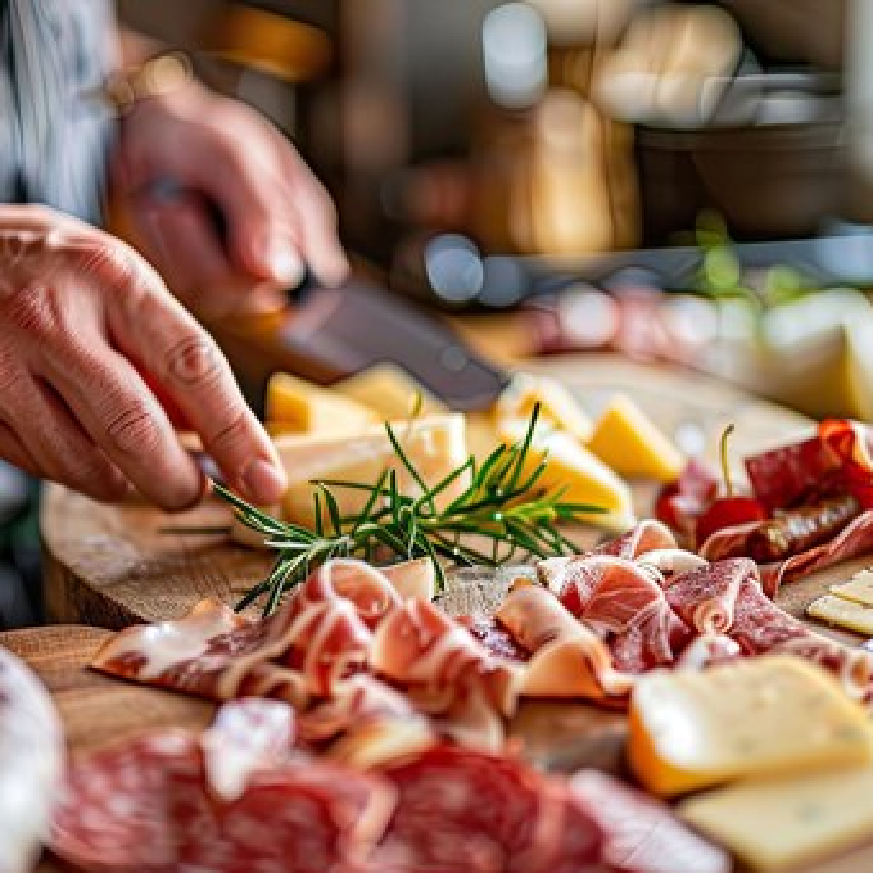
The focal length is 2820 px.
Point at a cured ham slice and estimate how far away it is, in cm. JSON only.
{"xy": [204, 656], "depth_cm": 109.6}
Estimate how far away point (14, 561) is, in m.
1.47
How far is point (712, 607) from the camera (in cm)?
111.0
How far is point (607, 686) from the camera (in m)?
1.05
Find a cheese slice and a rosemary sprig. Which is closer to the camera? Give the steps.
Cheese slice: at (828, 804), depth ≈ 95.3 cm
Rosemary sprig: at (419, 519), depth ≈ 126.6 cm
Depths: 95.3 < 126.6
Answer: cheese slice
